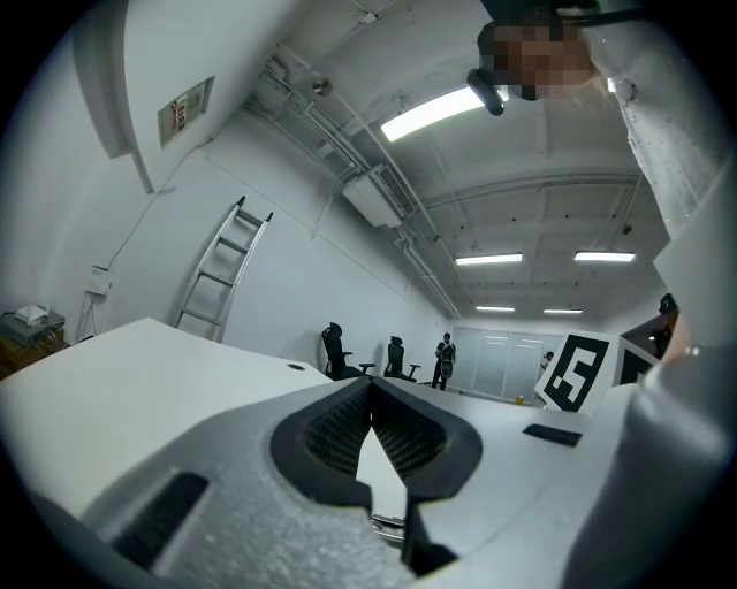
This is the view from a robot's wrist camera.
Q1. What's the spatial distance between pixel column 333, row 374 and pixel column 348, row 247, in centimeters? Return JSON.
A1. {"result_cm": 194.0}

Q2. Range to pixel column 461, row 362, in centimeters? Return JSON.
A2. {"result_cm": 580.3}

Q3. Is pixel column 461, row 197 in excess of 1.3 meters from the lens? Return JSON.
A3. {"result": true}

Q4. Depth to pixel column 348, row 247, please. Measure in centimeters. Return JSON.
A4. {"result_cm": 279.4}

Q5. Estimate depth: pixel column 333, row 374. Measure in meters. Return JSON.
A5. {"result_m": 2.129}

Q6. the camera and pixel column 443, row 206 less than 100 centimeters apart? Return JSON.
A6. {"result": false}

